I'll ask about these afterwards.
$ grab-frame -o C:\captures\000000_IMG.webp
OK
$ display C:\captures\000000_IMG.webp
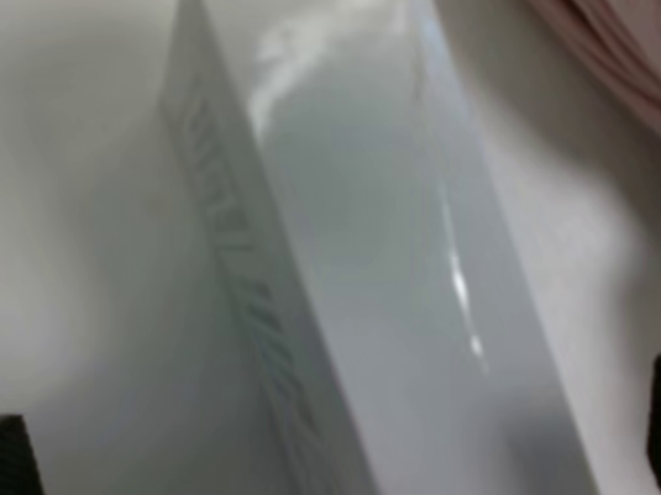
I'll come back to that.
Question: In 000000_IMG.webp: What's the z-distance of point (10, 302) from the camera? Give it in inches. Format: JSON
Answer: {"estimate_in": 5.5}

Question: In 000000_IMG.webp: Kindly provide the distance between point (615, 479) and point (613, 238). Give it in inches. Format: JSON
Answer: {"estimate_in": 2.0}

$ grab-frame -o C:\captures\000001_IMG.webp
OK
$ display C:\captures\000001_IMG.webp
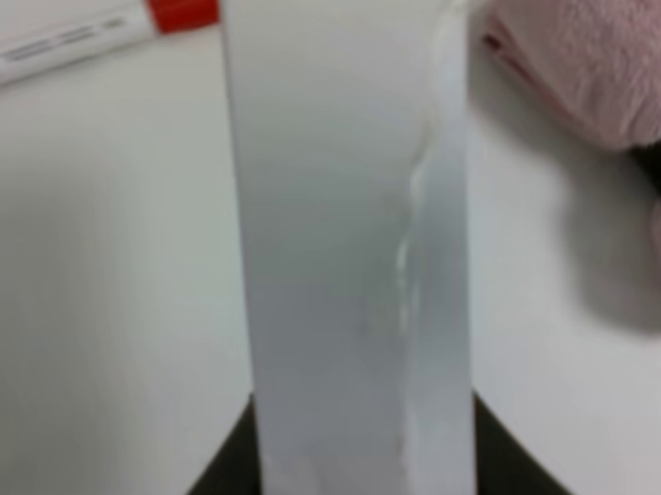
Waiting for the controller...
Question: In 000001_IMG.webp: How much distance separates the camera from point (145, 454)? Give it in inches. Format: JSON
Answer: {"estimate_in": 11.6}

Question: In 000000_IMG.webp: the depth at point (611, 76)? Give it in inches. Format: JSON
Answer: {"estimate_in": 5.8}

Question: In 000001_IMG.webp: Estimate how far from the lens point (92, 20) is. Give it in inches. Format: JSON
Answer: {"estimate_in": 11.1}

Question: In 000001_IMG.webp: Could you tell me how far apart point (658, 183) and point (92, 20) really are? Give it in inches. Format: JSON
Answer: {"estimate_in": 8.4}

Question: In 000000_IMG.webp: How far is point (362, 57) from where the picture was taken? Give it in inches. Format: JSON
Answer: {"estimate_in": 3.1}

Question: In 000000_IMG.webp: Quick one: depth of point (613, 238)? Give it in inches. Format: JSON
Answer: {"estimate_in": 6.1}

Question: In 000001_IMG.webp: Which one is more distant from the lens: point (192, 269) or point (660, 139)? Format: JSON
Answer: {"estimate": "point (192, 269)"}

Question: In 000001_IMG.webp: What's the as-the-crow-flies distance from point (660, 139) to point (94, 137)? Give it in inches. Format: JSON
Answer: {"estimate_in": 8.0}

